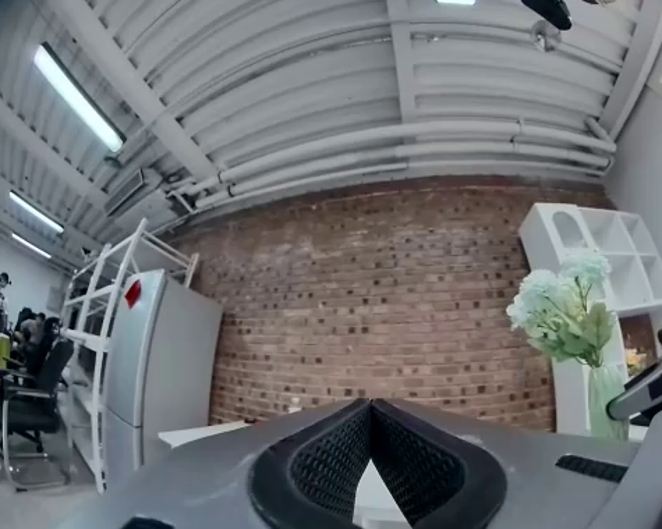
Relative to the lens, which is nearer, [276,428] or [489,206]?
[276,428]

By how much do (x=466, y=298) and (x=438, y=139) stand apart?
1.160m

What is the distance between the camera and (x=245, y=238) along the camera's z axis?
184.7cm

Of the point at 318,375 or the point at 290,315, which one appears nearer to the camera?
the point at 318,375

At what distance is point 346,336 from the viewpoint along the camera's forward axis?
3.775ft

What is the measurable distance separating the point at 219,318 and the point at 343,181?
1445mm

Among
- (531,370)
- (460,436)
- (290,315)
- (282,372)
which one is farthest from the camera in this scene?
(290,315)

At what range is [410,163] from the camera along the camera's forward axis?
4.737ft

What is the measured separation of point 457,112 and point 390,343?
1.716 meters

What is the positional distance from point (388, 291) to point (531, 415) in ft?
3.478

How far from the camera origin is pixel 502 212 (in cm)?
118.9

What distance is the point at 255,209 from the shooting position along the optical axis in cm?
201.3

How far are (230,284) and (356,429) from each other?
5.832 ft

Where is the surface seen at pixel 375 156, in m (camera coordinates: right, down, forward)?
(0.297, -0.782, 1.442)

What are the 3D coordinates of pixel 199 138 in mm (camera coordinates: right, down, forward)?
(-1278, -1234, 1825)

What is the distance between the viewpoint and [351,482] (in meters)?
0.068

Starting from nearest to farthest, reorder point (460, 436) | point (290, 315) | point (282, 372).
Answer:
point (460, 436), point (282, 372), point (290, 315)

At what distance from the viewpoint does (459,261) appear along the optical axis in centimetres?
113.4

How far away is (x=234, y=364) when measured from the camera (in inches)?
51.46

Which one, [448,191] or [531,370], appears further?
[448,191]

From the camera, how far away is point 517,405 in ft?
2.137

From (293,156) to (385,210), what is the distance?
0.774m

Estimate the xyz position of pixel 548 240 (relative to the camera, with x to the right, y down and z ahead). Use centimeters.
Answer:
(105.4, -16.8, 72.9)
